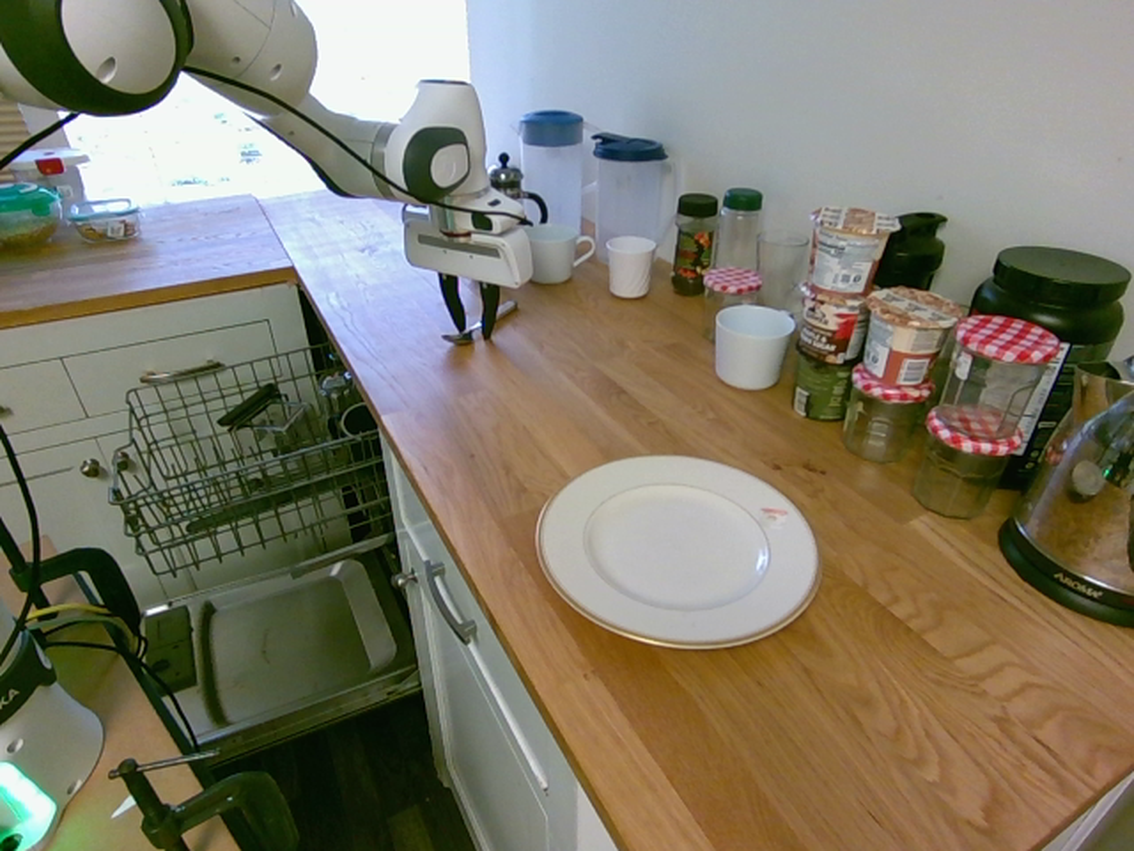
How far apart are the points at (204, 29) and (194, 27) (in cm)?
0.8
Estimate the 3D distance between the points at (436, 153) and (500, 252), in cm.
16.4
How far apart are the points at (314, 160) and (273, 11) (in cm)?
25.0
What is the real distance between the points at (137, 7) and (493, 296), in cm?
57.2
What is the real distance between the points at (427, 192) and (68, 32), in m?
0.412
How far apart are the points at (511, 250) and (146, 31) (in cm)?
49.9
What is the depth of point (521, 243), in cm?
90.3
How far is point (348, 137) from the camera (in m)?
0.792
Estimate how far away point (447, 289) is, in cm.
100.2
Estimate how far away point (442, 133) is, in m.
0.781
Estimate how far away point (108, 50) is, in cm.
41.4
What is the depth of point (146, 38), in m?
0.428
